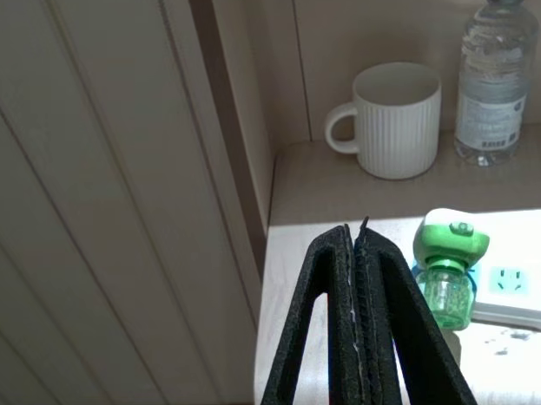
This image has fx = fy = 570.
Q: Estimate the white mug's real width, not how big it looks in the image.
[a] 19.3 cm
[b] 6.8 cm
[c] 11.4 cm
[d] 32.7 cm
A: c
